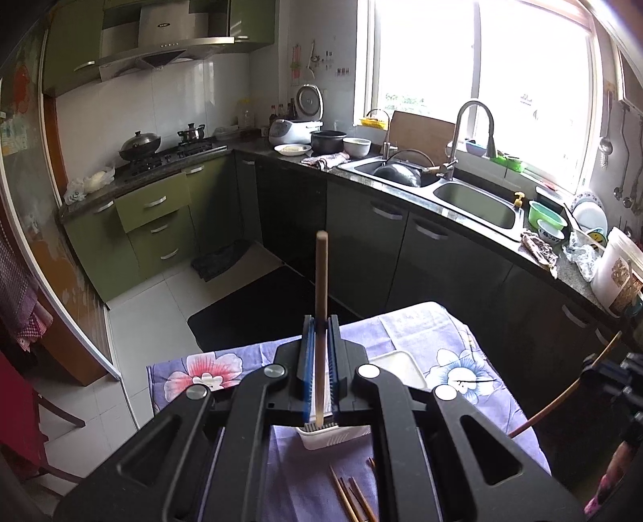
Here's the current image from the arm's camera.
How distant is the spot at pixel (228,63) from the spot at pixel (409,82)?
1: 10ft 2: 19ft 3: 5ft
3
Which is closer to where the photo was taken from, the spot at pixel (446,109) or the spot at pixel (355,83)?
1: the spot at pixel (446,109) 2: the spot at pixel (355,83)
1
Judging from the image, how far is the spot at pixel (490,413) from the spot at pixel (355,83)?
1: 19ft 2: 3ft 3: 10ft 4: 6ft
4
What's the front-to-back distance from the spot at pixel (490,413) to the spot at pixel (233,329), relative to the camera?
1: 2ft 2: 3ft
2
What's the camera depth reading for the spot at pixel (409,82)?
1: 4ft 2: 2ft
1
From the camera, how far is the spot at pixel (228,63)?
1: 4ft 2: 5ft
2
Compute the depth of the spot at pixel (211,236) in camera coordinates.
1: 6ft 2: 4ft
1
